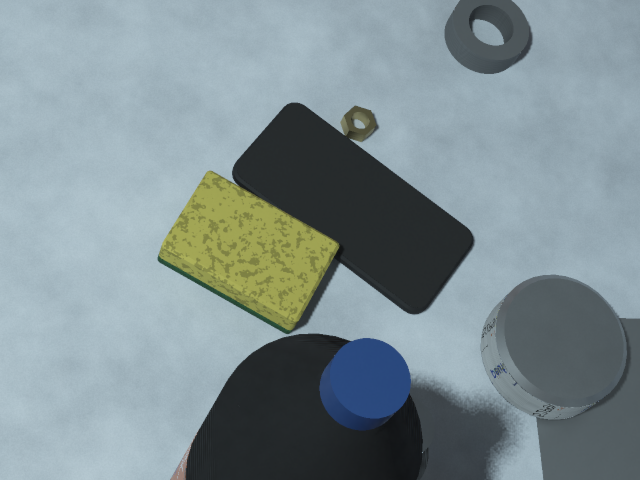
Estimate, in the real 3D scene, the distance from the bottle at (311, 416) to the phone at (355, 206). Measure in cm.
36.4

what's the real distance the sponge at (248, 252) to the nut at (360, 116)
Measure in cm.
13.7

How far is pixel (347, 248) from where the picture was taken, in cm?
84.8

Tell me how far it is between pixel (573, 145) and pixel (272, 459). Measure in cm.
46.9

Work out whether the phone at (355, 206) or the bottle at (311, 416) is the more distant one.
phone

